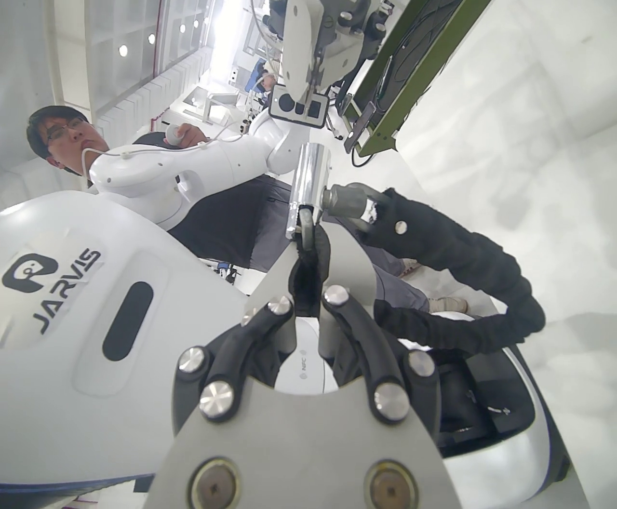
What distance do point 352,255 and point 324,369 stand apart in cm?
29.8

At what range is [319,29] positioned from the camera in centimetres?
12.5

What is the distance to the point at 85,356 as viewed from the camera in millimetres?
156

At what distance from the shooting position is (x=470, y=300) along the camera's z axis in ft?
3.43

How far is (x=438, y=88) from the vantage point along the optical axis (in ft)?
1.59

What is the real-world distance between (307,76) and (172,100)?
717.7 cm

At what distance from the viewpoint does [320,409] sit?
56 millimetres

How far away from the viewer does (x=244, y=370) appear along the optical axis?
0.06 m

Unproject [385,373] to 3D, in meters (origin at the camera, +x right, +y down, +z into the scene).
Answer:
(0.021, 0.035, 0.062)

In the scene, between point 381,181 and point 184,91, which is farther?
point 184,91

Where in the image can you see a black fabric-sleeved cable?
[458, 261]

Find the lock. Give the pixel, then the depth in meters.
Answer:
[311,168], 0.121 meters

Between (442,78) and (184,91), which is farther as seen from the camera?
(184,91)

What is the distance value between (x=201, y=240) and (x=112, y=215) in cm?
57.3

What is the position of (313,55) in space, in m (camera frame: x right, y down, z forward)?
(0.003, -0.110, 0.130)

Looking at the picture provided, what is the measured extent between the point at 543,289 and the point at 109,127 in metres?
5.96

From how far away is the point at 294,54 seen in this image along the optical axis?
0.480 ft

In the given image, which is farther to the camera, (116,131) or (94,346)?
(116,131)

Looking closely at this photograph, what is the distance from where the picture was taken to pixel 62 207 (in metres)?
0.21
